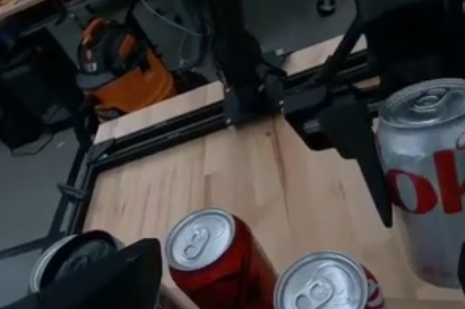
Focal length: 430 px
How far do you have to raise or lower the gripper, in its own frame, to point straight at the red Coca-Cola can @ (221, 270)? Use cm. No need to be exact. The TCP, moving up or down in the tool frame to center on the red Coca-Cola can @ (221, 270), needs to go 9 cm down.
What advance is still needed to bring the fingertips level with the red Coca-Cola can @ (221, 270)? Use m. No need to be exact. To be level with the red Coca-Cola can @ (221, 270), the gripper must still advance 0.15 m.
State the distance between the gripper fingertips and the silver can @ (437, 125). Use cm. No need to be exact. The silver can @ (437, 125) is located 14 cm from the end effector's fingertips.
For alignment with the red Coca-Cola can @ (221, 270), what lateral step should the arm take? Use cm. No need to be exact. The left/right displacement of the red Coca-Cola can @ (221, 270) relative to the tool tip is 5 cm left.
